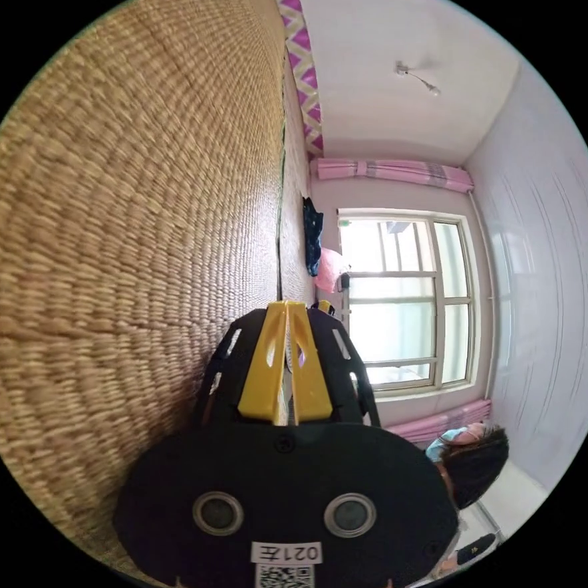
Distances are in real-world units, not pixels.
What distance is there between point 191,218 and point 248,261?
3.64 inches

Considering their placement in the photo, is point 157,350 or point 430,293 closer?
point 157,350

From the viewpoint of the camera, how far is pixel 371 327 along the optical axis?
180.4 cm

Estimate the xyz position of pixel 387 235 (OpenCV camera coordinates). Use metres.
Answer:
(1.006, -0.638, 1.832)

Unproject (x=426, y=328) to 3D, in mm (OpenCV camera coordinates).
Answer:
(1424, 354, 1702)

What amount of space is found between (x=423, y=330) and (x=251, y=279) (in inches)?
83.30

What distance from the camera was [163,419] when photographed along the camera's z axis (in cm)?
6.6

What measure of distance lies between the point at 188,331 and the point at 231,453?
0.242ft

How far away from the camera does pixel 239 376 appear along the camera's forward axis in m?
0.072

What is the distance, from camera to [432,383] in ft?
5.223

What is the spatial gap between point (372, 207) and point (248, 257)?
1.846 metres

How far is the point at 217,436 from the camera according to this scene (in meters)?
0.044

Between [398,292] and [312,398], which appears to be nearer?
[312,398]

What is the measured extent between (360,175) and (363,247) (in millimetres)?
751

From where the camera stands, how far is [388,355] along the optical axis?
1753 mm

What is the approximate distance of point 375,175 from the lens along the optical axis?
1564 millimetres

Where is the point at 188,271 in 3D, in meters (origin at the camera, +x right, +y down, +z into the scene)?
(-0.060, -0.013, 0.096)

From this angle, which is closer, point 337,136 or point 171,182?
point 171,182

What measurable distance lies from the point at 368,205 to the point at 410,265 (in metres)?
0.772

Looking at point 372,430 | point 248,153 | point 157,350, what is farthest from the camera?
point 248,153

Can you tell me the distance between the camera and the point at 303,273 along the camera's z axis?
0.678 m

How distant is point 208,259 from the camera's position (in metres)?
0.116

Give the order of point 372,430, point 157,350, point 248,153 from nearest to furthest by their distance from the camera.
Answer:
point 372,430 → point 157,350 → point 248,153
